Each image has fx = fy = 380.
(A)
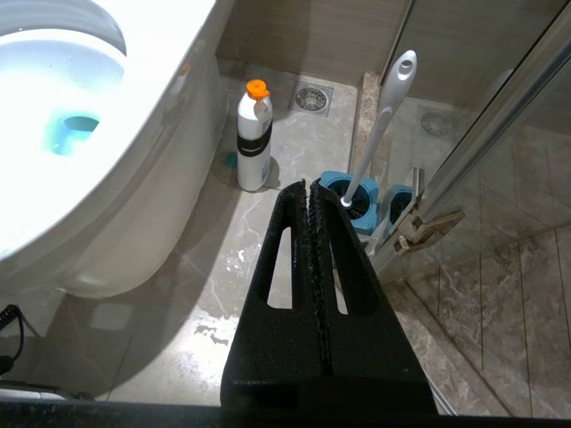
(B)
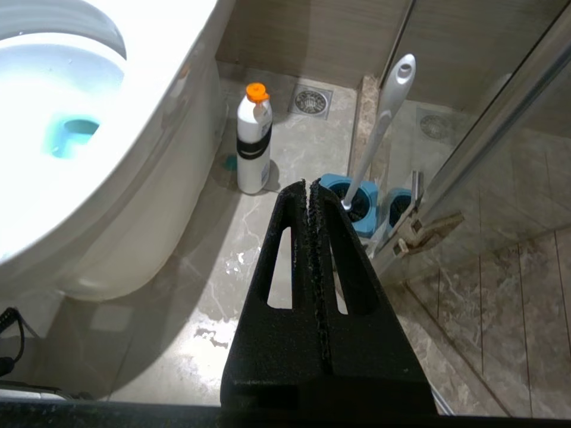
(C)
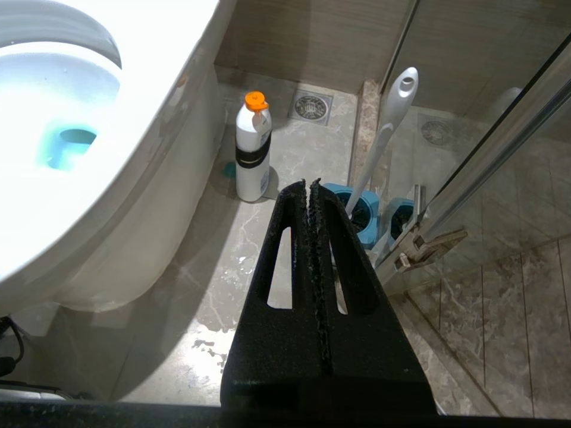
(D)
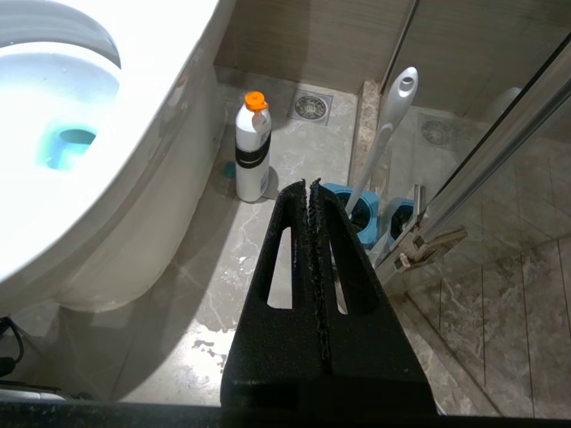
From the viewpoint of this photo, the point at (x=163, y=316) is 65.3 cm away.
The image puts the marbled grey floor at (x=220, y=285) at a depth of 69.0 cm.
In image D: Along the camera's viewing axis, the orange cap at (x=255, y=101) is 56.9 cm out.
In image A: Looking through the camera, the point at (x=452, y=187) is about 36.6 cm away.
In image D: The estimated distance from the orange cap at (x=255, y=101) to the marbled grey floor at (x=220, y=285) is 32.9 cm.
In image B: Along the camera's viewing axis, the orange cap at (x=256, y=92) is 57.3 cm out.
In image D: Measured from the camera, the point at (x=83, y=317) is 64.3 cm away.
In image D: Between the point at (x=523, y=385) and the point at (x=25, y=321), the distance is 85.4 cm.
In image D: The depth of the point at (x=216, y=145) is 80.8 cm.
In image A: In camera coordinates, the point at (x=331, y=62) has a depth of 91.6 cm.
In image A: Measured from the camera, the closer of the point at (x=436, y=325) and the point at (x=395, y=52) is the point at (x=436, y=325).
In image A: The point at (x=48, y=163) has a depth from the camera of 54.0 cm.
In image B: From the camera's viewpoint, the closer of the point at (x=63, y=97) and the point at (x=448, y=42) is the point at (x=63, y=97).
